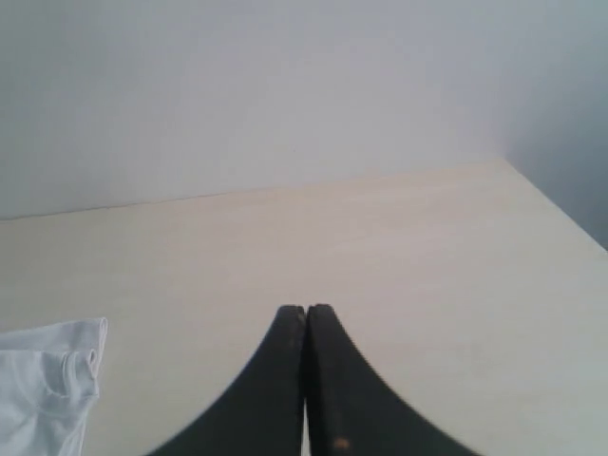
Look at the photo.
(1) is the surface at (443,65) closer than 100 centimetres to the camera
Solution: yes
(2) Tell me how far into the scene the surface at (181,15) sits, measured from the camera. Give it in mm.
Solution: 523
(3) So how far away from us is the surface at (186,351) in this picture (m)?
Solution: 0.472
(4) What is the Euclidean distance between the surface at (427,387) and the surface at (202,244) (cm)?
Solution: 33.0
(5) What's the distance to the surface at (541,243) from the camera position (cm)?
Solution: 58.2
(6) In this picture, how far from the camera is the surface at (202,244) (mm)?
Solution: 617
